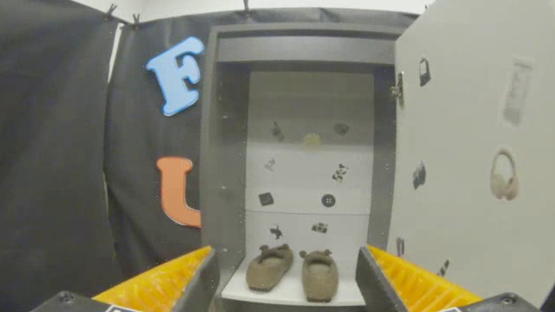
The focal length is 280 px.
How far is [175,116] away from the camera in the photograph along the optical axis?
106.9 cm

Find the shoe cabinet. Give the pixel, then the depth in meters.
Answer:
(233, 174), 0.661 meters

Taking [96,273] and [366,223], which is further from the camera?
[96,273]

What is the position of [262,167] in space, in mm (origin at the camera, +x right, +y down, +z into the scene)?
(-42, 37, 777)

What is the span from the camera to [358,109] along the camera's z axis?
746 millimetres

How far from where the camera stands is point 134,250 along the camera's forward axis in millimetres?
1085

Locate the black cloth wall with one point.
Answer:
[2,158]

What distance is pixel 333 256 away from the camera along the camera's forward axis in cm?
75.4

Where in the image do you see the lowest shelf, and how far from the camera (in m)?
(289,295), 0.564 m

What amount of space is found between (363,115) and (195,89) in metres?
0.668

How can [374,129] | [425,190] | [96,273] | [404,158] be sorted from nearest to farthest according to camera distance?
1. [425,190]
2. [404,158]
3. [374,129]
4. [96,273]

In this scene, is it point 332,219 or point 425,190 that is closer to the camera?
point 425,190

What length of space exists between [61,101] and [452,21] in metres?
1.219

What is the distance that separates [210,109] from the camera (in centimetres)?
49.8

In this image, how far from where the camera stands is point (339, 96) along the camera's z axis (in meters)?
0.753

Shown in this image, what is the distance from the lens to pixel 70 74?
2.850 feet

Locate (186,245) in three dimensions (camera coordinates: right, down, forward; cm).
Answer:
(-37.0, 41.5, 105.3)

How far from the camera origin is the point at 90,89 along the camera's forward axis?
977 millimetres

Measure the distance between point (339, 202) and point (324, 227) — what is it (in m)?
0.091
